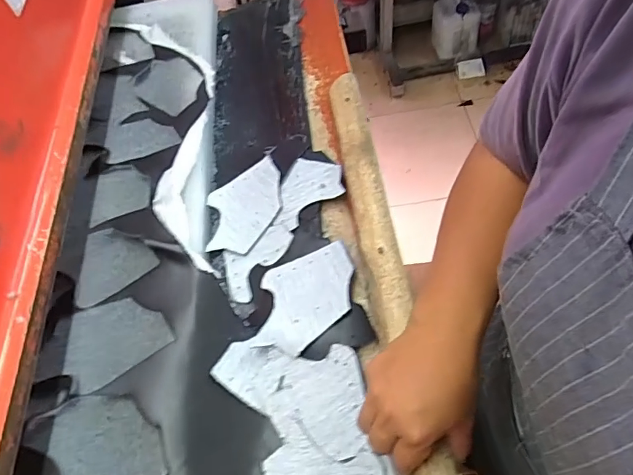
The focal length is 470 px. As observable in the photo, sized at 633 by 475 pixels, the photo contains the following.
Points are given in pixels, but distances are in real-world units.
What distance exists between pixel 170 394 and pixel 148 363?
0.042m

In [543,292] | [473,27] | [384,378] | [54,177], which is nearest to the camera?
[543,292]

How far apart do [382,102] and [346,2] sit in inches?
18.74

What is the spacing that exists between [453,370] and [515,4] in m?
1.910

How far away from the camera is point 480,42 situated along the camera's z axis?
195.2cm

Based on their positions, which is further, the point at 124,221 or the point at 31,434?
the point at 124,221

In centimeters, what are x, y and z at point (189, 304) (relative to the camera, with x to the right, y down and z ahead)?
(-13.7, 7.3, 50.8)

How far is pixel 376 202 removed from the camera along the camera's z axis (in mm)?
527

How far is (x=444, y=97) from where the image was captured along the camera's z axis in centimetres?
195.7

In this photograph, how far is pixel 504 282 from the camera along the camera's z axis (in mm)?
297

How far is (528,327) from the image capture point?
10.67 inches

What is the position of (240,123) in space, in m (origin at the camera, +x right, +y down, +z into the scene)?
(-0.114, -0.170, 0.702)

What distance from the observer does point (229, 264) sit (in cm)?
57.2

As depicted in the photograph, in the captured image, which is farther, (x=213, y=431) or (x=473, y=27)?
(x=473, y=27)

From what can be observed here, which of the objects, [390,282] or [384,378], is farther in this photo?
[390,282]

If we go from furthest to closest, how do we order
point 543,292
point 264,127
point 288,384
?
1. point 264,127
2. point 288,384
3. point 543,292

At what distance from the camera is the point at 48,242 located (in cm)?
49.8

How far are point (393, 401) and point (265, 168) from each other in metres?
0.360

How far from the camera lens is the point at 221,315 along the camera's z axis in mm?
512

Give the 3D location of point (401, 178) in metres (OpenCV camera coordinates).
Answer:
(0.333, -0.230, 1.841)

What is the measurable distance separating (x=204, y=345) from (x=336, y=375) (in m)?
0.141

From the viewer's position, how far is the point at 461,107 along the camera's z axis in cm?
191.2

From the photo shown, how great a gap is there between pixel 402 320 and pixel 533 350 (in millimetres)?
187
